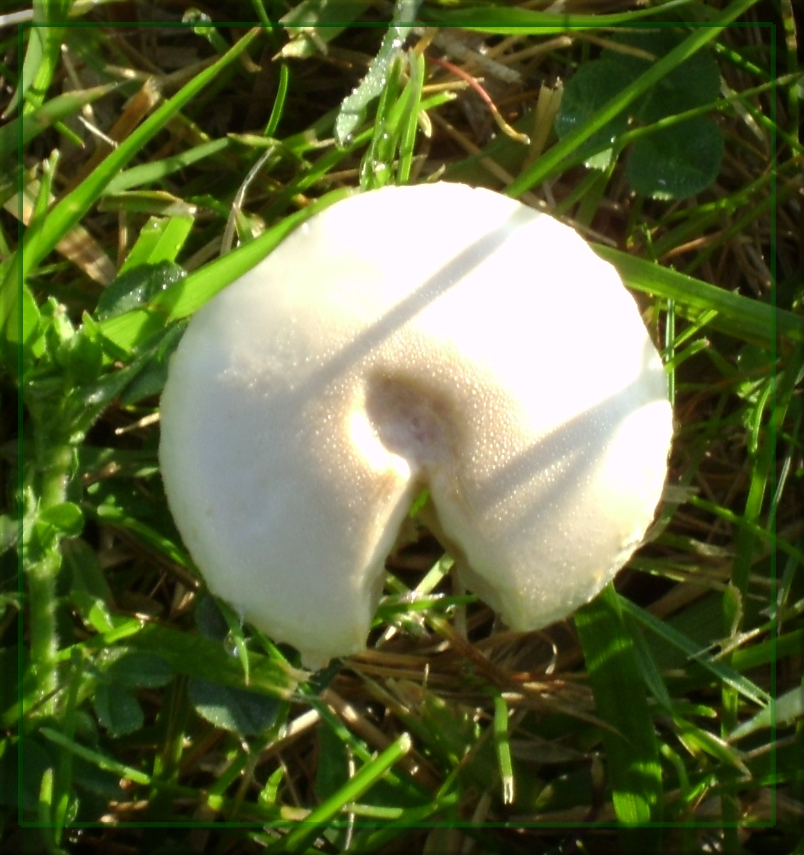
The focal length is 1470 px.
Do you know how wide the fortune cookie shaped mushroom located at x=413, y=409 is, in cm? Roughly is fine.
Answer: 5 centimeters
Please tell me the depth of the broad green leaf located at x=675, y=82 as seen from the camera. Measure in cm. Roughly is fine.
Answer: 18 centimeters
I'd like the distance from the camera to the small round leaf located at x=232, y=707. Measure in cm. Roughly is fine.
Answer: 16 centimeters
